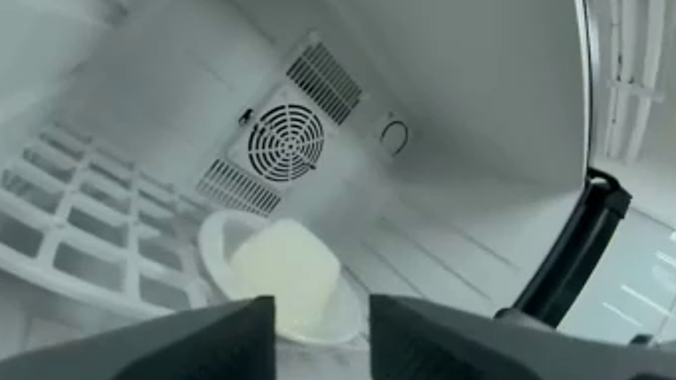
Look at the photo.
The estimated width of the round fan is 77mm.
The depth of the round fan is 286mm.
